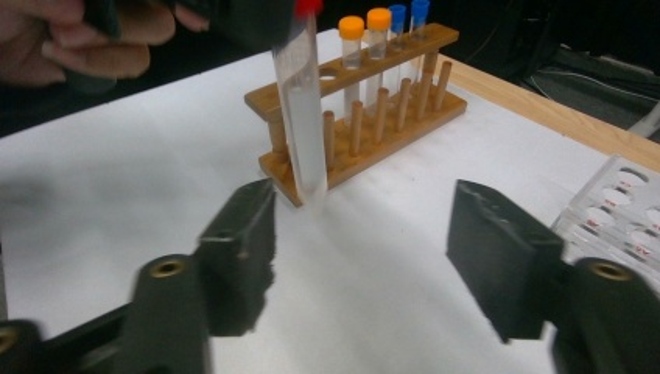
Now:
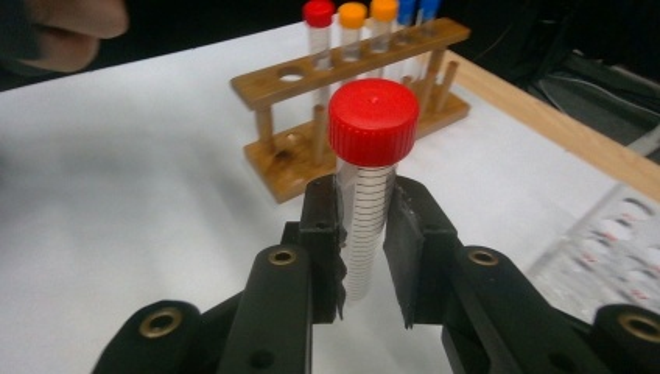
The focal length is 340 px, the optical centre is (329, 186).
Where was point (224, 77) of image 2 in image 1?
[235, 95]
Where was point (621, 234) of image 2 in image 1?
[621, 200]
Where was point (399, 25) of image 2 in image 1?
[393, 33]
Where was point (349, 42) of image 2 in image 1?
[350, 52]
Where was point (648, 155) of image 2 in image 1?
[647, 138]
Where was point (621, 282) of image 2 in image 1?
[626, 241]
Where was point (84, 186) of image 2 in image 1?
[114, 207]
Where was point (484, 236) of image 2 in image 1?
hidden
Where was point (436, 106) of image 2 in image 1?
[435, 105]
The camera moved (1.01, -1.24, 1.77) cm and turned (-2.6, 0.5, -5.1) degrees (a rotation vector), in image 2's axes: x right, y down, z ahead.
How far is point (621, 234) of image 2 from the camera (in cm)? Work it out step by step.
Match in image 1: (621, 200)
Lens distortion: small
With the camera's turn undone = (621, 200) rotated by (2.6, -0.5, 5.1) degrees = (613, 210)
Shift in y = 210 − 234 = -24 px
Pixels from centre = 210 − 186 = 24 px
Depth = (focal length × move down − pixels from centre × move ahead) ÷ shift = (340 × (-1.24) − 24 × 1.77) ÷ (-24) = (-421.6 − 42.48) ÷ (-24) = -464.08 ÷ (-24) = 19.3 cm
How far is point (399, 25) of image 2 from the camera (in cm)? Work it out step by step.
Match in image 1: (393, 33)
Lens distortion: small
With the camera's turn undone = (393, 33) rotated by (2.6, -0.5, 5.1) degrees = (406, 21)
Shift in x = 406 − 399 = 7 px, too small to triangulate
Depth by eye ≈ 30.6 cm
